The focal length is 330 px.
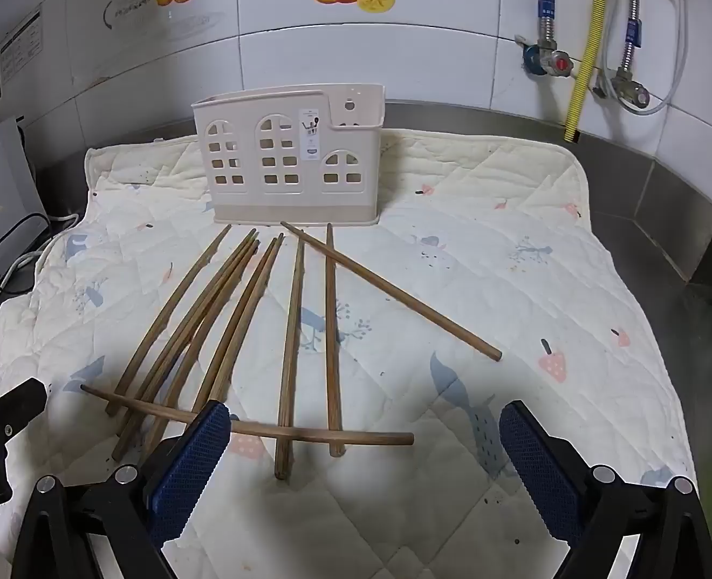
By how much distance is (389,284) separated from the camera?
26.2 centimetres

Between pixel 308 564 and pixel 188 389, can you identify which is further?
pixel 188 389

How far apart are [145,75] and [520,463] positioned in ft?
1.906

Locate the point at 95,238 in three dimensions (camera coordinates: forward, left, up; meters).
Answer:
(0.352, 0.359, 0.076)

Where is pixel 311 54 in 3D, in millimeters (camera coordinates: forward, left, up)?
(342, 58, 299)

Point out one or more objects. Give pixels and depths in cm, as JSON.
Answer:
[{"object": "quilted mat", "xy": [497, 296], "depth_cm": 25.9}, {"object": "tiled wall", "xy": [416, 53], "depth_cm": 33.5}, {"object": "cream utensil holder", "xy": [289, 156], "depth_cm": 29.8}]

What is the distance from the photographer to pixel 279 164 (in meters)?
0.305

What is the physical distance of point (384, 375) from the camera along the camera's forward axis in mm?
205

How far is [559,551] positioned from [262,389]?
8.03 inches

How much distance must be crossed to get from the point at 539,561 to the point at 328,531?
113mm

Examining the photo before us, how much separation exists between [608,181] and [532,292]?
31.1cm

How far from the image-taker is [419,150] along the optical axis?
0.385m

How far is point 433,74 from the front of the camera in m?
0.351

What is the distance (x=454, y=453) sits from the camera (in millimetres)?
163

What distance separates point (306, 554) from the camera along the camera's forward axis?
0.402 feet

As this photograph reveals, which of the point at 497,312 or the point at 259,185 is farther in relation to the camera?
the point at 259,185

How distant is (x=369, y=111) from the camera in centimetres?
31.4

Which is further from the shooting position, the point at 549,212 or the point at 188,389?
the point at 549,212
